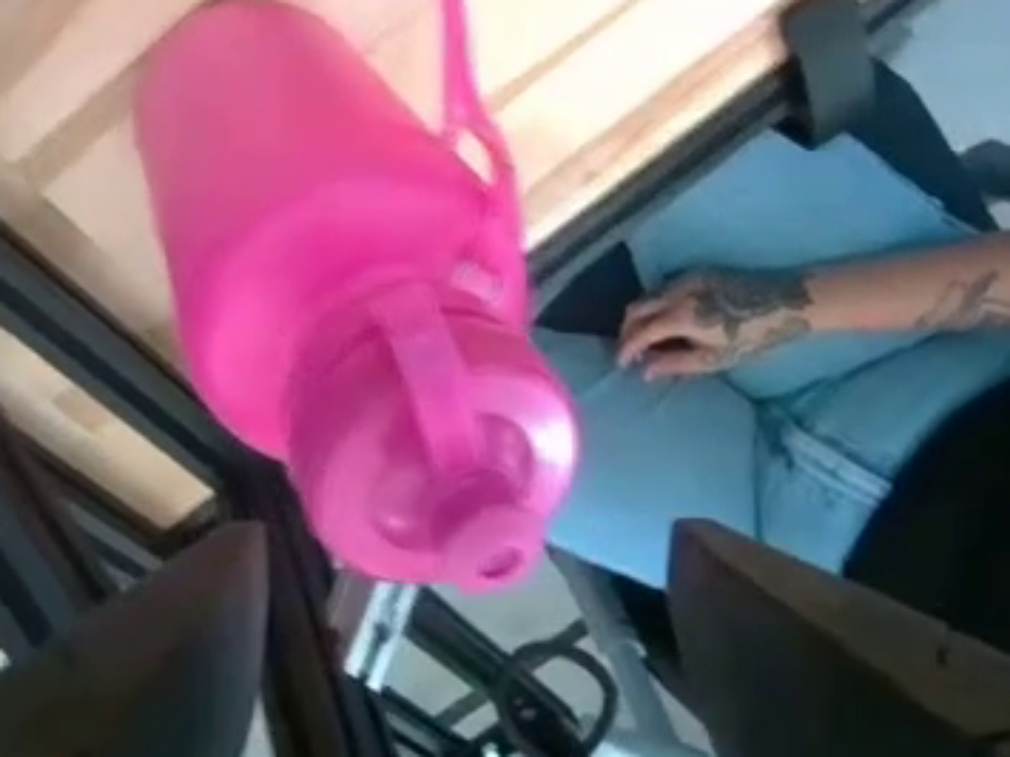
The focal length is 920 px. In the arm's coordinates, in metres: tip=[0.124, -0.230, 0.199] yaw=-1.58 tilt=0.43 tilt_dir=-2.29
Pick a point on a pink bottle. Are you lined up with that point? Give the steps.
Pink bottle: pixel (342, 237)
Spot straight below the gripper: (373, 377)
Error right in the picture ≈ 0.007 m, after correcting for the viewing angle (in raw pixels, the point is left of the landing spot)
Error up in the picture ≈ 0.004 m
Picture right, in the arm's axes = (cos(yaw), sin(yaw)) = (cos(-1.58), sin(-1.58)) = (-0.009, -1.000)
Picture up, in the arm's axes = (-sin(yaw), cos(yaw)) = (1.000, -0.009)
Move = error right × picture right + error up × picture up = 0.007 × (-0.009, -1.000) + 0.004 × (1.000, -0.009) = (0.004, -0.007) m
New position = tip + move = (0.124, -0.230) + (0.004, -0.007) = (0.128, -0.237) m
Distance to move = √(0.004² + (-0.007)²) = 0.008 m
Lined up (within 0.02 m)? 0.008 < 0.02, so yes
